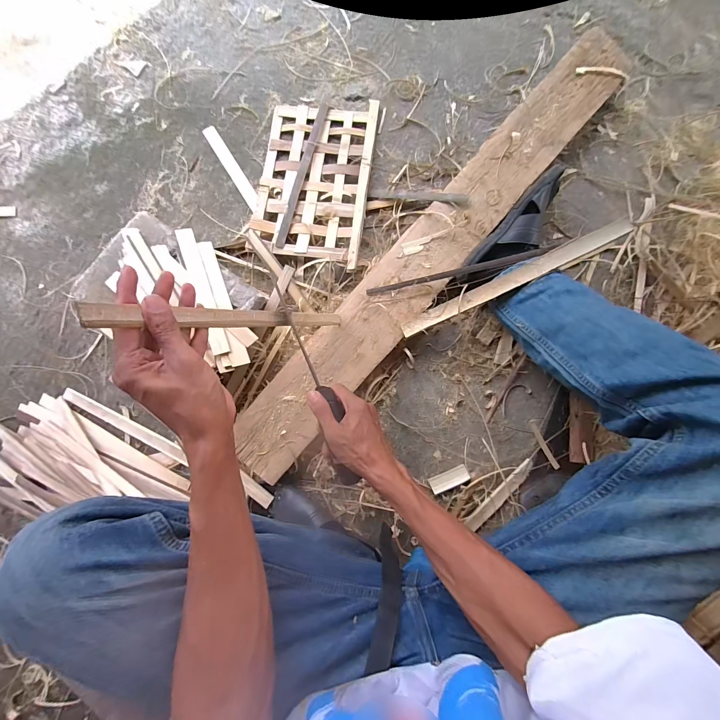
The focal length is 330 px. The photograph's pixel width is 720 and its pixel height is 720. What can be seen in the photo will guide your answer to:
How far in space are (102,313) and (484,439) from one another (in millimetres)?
594

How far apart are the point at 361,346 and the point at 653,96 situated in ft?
2.707

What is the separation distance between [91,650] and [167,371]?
227mm

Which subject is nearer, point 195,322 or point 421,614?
point 195,322

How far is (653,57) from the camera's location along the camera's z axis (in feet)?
2.297

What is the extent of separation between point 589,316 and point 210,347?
1.942ft

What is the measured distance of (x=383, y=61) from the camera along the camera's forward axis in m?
0.722

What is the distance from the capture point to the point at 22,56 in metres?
0.733

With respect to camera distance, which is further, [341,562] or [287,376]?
[287,376]

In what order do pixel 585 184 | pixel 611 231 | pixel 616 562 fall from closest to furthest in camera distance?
pixel 616 562 < pixel 611 231 < pixel 585 184

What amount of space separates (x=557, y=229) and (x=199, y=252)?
2.282 ft

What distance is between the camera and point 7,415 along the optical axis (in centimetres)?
63.6

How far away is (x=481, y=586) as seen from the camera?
0.315m

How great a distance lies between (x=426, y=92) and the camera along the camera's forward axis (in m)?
0.710

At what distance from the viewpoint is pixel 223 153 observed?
704 mm

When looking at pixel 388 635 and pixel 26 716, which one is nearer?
pixel 388 635

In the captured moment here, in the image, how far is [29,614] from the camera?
9.55 inches

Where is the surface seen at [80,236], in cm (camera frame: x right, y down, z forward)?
(-58.5, -25.8, 68.2)

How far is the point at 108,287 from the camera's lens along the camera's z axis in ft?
1.828

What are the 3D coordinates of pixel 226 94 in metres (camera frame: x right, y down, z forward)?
(-0.296, -0.586, 0.720)

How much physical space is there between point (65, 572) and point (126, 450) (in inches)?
16.44

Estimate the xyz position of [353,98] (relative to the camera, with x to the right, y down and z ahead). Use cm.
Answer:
(-1.4, -57.1, 71.1)

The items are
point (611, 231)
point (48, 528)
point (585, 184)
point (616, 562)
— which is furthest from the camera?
point (585, 184)
